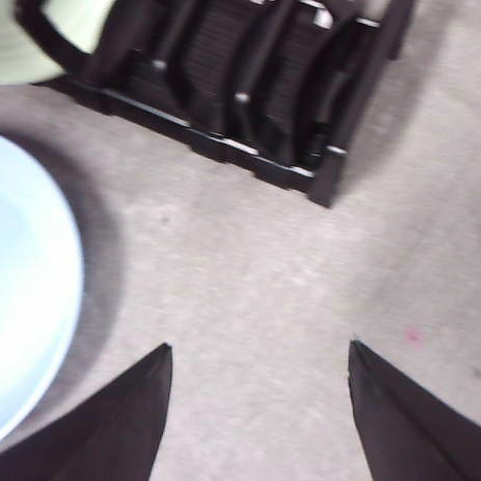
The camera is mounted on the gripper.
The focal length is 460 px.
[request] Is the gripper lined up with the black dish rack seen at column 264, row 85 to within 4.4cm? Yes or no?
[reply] no
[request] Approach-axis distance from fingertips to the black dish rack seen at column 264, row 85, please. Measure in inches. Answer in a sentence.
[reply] To be level with the black dish rack seen at column 264, row 85, the gripper must still advance 5.3in.
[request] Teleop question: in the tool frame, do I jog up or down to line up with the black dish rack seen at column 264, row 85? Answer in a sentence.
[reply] In the gripper's own frame, the vertical direction toward the black dish rack seen at column 264, row 85 is up.
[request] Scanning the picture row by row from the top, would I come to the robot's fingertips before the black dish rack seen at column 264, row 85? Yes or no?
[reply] No.
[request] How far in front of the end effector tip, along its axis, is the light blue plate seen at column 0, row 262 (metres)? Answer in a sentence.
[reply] The fingertips would draw even with the light blue plate seen at column 0, row 262 after a forward move of 0.155m.
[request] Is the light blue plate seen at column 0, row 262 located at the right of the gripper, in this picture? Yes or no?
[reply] no
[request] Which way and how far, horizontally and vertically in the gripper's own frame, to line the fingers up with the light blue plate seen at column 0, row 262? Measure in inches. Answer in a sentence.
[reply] The in-plane displacement from the gripper axis to the light blue plate seen at column 0, row 262 amounts to 6.1in to the left and 1.5in down.
